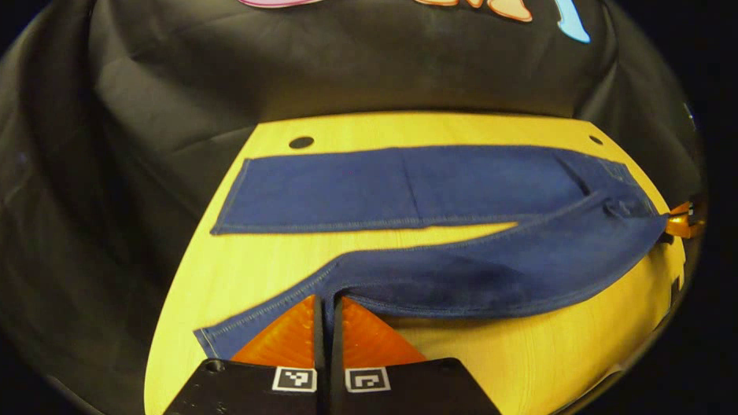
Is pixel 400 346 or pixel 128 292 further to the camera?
pixel 128 292

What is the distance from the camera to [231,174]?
0.42 meters

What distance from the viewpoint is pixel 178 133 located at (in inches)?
18.56

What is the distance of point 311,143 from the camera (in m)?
0.49

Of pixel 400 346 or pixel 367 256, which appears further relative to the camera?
pixel 367 256

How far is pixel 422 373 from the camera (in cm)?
6.7

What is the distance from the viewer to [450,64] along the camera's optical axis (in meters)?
0.45

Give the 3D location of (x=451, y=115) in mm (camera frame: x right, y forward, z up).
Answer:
(210, 560, 253)

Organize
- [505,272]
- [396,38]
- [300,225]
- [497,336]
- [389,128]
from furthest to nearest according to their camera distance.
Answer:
[389,128], [396,38], [300,225], [505,272], [497,336]

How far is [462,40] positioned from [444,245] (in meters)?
0.47

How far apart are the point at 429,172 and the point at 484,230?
14.4 centimetres

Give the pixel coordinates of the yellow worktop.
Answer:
[533, 368]

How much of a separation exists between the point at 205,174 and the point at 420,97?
61.1 cm

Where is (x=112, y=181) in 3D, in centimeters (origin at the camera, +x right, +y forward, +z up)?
(-62.2, 37.2, 6.9)

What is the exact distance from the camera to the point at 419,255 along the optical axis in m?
0.28

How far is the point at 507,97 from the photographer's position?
1.705 feet

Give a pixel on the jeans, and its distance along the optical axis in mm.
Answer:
(455,190), 378 mm

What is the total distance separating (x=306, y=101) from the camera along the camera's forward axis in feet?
1.69

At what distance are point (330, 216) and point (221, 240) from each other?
6.54 inches
